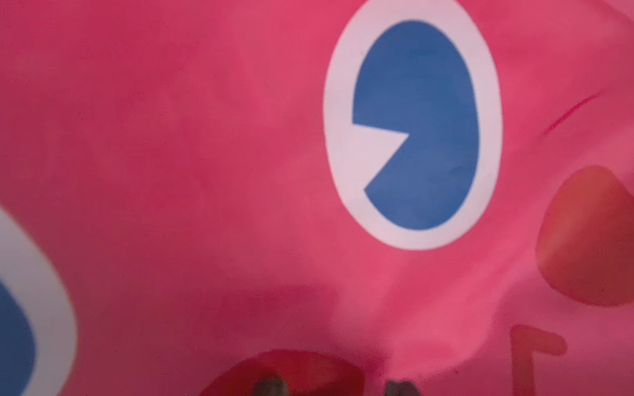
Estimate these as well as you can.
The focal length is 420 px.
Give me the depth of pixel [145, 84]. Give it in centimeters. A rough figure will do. approximately 7 cm
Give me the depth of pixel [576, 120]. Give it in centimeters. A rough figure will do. approximately 11 cm
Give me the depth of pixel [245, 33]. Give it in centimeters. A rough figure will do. approximately 8 cm
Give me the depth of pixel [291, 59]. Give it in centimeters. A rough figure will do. approximately 8 cm
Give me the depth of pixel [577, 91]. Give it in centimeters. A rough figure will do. approximately 11 cm
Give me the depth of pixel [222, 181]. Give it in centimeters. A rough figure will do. approximately 8 cm
